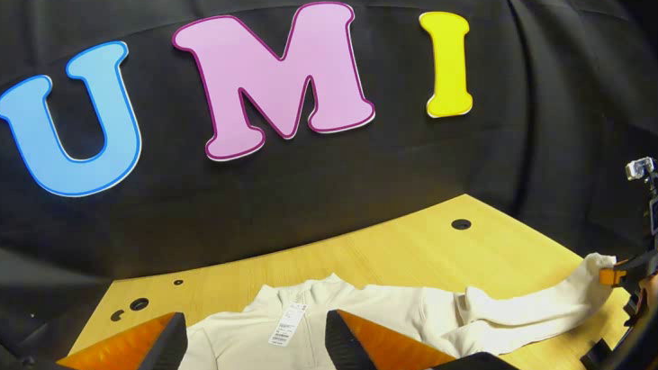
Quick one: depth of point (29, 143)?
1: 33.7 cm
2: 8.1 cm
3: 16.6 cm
1
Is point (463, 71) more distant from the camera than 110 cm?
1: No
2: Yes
1
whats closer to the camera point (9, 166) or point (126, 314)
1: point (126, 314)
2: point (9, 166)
2
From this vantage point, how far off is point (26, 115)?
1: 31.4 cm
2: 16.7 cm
1
